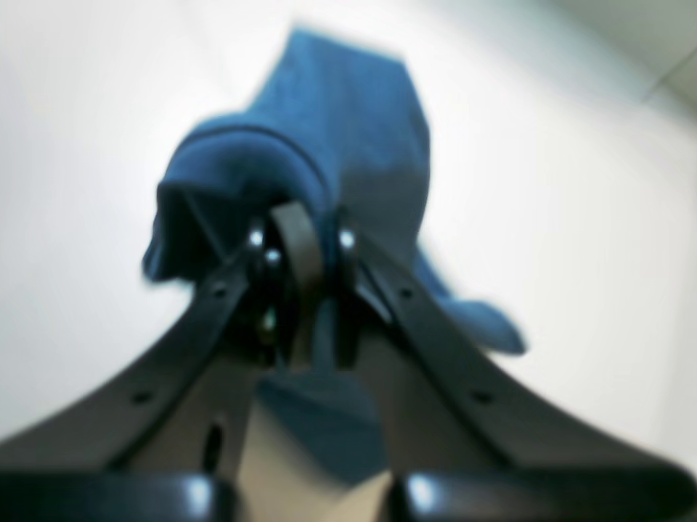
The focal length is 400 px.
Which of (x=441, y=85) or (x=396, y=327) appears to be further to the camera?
(x=441, y=85)

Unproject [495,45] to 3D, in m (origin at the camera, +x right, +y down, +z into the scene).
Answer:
(0.166, -0.246, 0.468)

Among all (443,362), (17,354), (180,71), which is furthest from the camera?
(180,71)

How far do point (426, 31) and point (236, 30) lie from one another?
0.208 m

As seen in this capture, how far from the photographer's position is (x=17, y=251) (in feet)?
0.877

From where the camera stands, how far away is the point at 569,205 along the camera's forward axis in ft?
1.369

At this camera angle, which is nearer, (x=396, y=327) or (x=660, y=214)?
(x=396, y=327)

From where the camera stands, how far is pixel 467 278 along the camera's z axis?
361 millimetres

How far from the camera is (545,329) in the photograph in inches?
14.41

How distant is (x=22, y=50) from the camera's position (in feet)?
1.025

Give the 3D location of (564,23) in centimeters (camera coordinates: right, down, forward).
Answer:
(26.6, -29.6, 51.5)

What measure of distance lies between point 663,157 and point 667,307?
0.183m

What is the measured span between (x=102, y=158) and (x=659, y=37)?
614 mm

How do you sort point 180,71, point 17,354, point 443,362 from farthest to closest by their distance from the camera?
point 180,71 → point 17,354 → point 443,362

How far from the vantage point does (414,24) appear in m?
0.445

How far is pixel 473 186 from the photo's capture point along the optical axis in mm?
393

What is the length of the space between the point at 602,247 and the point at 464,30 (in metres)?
0.280

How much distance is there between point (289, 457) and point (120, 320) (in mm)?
152

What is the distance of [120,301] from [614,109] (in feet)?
1.821

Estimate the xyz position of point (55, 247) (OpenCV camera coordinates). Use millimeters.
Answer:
(-216, -10, 275)

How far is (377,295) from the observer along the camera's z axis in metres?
0.087

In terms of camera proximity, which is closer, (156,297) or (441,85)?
(156,297)

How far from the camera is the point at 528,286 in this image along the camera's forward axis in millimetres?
375
